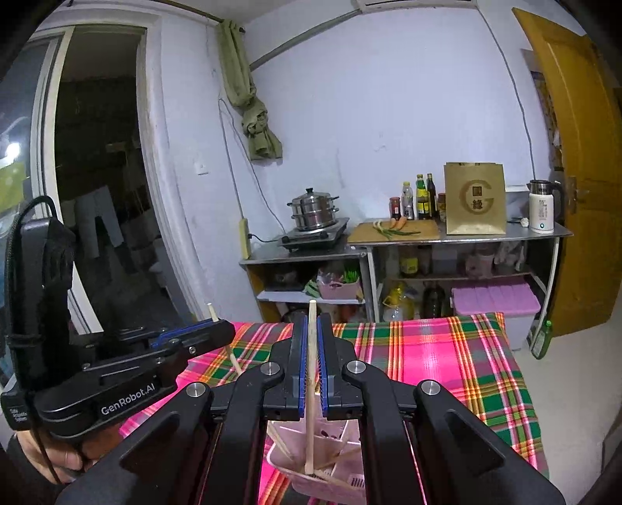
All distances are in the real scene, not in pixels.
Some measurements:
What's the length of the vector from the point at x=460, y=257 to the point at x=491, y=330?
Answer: 0.978 meters.
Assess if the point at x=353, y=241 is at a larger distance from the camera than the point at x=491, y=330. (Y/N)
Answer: Y.
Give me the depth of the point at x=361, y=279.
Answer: 1.208 meters.
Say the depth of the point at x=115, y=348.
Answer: 0.119 meters.
